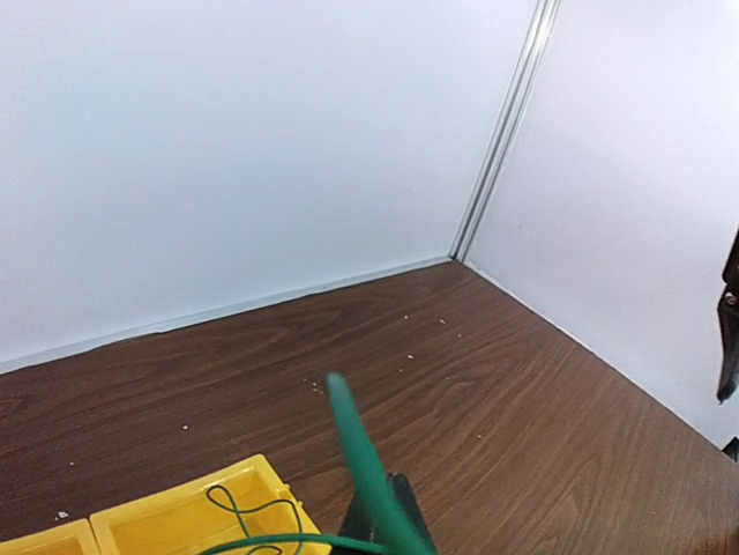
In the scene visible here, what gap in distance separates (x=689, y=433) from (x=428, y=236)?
0.61 m

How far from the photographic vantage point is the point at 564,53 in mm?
591

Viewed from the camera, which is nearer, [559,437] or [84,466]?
[84,466]

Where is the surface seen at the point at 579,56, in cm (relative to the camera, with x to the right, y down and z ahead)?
(37.3, -43.5, 57.2)

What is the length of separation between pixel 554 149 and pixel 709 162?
29.5 cm

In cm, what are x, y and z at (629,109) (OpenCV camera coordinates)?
(44.0, -31.5, 53.6)

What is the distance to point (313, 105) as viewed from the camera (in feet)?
1.37

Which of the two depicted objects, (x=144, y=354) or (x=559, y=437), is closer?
(x=144, y=354)

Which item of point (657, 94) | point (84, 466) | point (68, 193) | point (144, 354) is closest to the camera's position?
point (84, 466)

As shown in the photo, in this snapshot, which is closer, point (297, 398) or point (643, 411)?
point (297, 398)

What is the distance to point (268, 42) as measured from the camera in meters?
0.33

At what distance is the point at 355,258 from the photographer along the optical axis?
2.042ft

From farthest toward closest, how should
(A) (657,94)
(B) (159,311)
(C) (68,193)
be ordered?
(A) (657,94) → (B) (159,311) → (C) (68,193)

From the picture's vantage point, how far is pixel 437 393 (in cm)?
43.6

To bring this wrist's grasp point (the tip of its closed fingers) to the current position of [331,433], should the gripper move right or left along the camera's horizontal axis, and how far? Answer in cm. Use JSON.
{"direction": "left", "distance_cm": 4.6}

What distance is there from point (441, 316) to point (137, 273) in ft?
1.39

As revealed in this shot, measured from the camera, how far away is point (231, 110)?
1.157 feet

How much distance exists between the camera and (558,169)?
66.0 centimetres

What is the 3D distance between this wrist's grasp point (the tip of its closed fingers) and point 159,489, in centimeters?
25.5

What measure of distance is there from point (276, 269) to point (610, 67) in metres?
0.67

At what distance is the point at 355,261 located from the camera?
627 mm

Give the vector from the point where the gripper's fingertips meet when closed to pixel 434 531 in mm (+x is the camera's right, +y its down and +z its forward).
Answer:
(46, 152, 191)

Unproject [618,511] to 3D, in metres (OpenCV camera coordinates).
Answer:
(0.267, 0.248, 0.329)

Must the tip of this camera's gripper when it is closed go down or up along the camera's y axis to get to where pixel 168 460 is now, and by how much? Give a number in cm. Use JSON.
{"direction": "down", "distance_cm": 9.0}

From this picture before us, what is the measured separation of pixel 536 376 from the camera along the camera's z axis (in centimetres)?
51.7

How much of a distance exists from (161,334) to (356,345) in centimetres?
23.4

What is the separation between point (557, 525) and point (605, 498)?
0.288 feet
